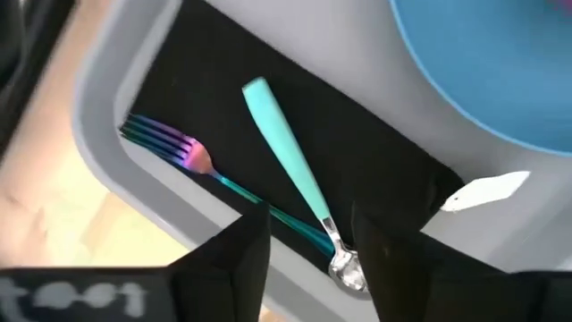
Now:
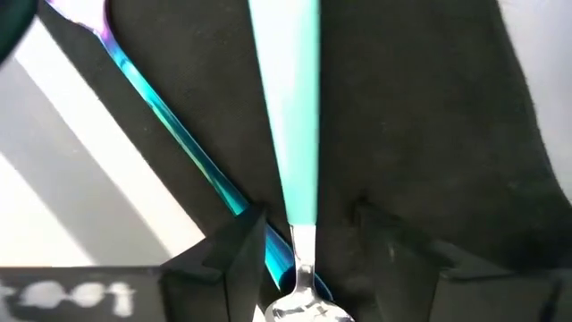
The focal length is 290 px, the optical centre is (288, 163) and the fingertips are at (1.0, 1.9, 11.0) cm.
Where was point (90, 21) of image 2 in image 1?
[206, 170]
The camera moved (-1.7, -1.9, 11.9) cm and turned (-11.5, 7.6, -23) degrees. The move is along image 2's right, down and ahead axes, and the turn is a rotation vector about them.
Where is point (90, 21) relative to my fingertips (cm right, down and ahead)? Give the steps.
In image 1: (206, 170)
Lens distortion: small
Without the rotation = (206, 170) rotated by (11.5, -7.6, 23) degrees = (177, 68)
Disparity in x = 177 - 90 = 87 px
Pixels from centre = 177 - 288 = -111 px
Depth = (focal length · move right - pixels from centre · move ahead) / disparity = (290 · (-1.7) - (-111) · 11.9) / 87 = (-493 - (-1320.9)) / 87 = 827.9 / 87 = 9.5 cm
Right of the camera = (x - centre x) · depth / focal length = (90 - 288) · 9.5 / 290 = -6.5 cm
Down from the camera = (y - centre y) · depth / focal length = (21 - 163) · 9.5 / 290 = -4.7 cm
Offset = (right, down, depth) - fingertips = (-6.5, -4.7, 9.5) - (1.0, 1.9, 11.0) = (-7.5, -6.6, -1.5) cm
Would the fingertips close on that exact spot? no
